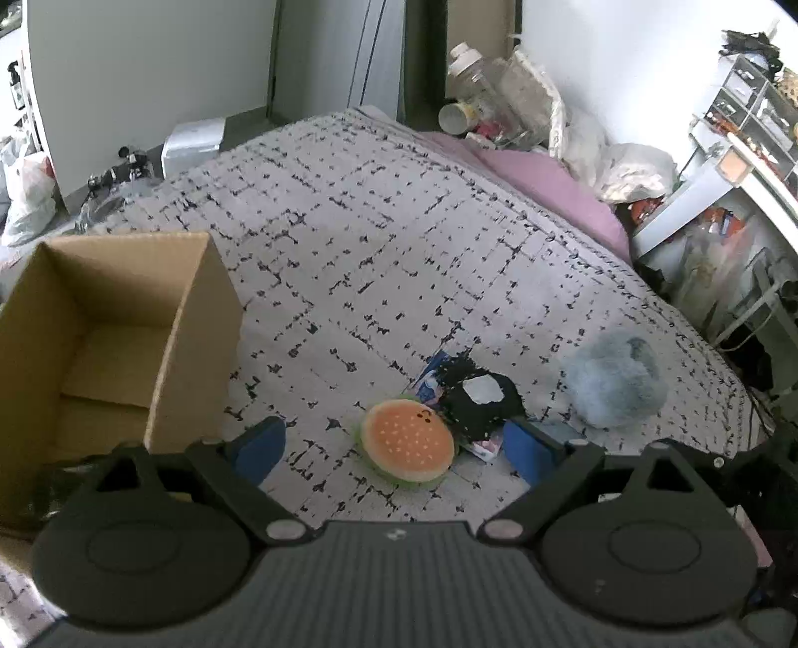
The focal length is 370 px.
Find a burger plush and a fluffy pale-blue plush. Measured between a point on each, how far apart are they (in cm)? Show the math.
Burger plush: at (407, 440), depth: about 20.6 cm
Fluffy pale-blue plush: at (616, 381), depth: about 22.7 cm
Offset across the image: about 15.1 cm
Depth offset = 22.7 - 20.6 = 2.1 cm
Straight-line distance = sqrt(offset across the image^2 + depth offset^2) = sqrt(15.1^2 + 2.1^2) = 15.2 cm
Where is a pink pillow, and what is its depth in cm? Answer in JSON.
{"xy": [548, 187], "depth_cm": 46.4}
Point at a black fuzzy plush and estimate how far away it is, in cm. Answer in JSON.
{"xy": [478, 401], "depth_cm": 21.6}
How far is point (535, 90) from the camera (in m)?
0.47
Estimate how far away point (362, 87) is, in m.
0.99
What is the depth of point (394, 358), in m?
0.27
